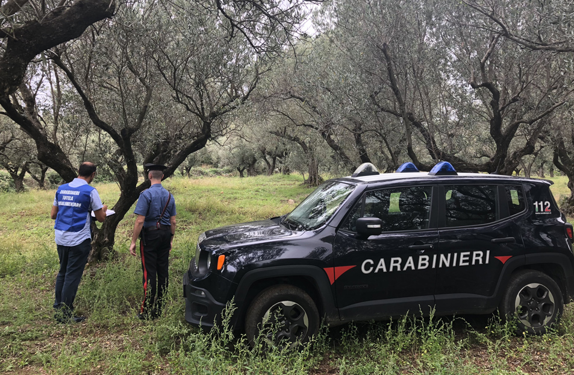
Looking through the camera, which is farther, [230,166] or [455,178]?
[230,166]

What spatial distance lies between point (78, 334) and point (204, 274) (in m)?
1.79

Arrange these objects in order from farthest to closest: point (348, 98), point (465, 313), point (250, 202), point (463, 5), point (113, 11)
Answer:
point (250, 202), point (348, 98), point (463, 5), point (113, 11), point (465, 313)

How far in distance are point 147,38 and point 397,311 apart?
647cm

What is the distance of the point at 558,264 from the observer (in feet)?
14.3

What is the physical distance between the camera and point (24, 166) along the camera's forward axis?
20.8m

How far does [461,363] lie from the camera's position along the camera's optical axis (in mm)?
3422

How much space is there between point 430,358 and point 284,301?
1507mm

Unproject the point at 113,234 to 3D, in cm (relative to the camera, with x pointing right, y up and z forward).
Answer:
(-349, -95, 758)

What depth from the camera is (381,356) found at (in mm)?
3762

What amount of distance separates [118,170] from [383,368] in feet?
21.1

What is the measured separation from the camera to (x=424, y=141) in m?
10.0

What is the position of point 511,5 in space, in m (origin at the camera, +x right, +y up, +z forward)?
(4.27, 3.45, 7.04)

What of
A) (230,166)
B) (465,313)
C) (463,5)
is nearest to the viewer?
(465,313)

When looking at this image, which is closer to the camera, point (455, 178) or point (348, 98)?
point (455, 178)

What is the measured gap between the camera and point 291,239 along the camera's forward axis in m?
3.96

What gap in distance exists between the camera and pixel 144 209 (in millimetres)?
4811

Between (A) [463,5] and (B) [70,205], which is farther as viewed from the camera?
(A) [463,5]

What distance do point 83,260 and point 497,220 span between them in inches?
204

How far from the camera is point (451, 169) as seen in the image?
15.0 ft

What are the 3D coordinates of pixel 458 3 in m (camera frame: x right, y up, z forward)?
(3.32, 3.57, 7.21)

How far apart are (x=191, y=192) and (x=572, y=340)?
17.1m

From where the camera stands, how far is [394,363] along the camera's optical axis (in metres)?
3.48
